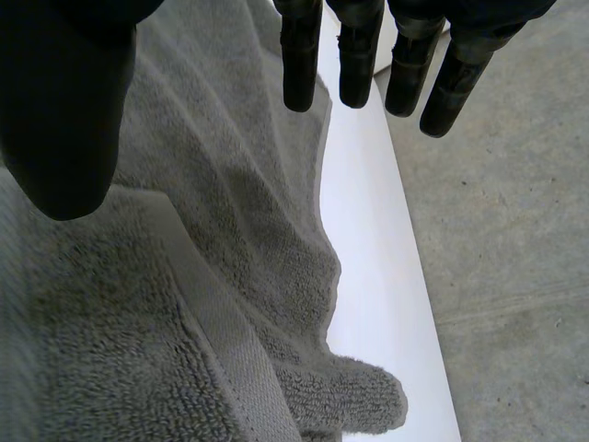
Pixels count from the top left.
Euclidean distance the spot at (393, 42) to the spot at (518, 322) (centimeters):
58.6
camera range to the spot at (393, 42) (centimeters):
75.6
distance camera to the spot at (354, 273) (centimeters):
36.4
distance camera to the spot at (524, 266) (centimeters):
48.9
